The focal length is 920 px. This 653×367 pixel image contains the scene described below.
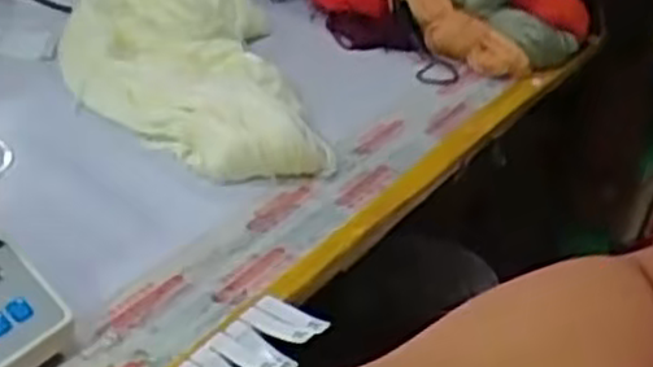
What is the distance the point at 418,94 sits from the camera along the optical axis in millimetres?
895

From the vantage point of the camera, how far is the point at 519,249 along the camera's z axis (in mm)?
1287

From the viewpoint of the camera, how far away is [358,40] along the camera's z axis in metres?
0.967

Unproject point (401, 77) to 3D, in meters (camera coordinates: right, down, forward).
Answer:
(0.072, -0.105, 0.923)

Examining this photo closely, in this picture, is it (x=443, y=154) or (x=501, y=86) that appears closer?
(x=443, y=154)

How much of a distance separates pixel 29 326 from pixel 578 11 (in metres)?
0.707

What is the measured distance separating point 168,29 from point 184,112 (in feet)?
0.484

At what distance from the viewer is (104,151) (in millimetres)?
735

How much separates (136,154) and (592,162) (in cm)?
74.1

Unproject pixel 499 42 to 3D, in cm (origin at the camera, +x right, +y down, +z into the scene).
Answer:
(16.9, -14.0, 94.7)

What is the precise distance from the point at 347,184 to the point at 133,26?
262mm

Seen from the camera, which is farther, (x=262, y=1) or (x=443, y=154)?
(x=262, y=1)

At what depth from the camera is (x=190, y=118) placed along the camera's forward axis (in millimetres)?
725

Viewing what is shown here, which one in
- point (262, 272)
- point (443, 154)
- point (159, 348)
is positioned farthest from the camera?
point (443, 154)

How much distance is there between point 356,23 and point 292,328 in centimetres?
48.9

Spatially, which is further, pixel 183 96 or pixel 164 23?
pixel 164 23

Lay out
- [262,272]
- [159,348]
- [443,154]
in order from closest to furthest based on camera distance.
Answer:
[159,348]
[262,272]
[443,154]

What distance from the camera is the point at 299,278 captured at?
2.060 feet

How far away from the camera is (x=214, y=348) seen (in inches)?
21.43

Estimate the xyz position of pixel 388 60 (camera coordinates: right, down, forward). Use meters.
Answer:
(0.061, -0.124, 0.939)

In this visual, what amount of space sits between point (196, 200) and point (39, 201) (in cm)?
12.1

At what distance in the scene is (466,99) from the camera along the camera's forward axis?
35.09 inches

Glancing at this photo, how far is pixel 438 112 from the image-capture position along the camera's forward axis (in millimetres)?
855
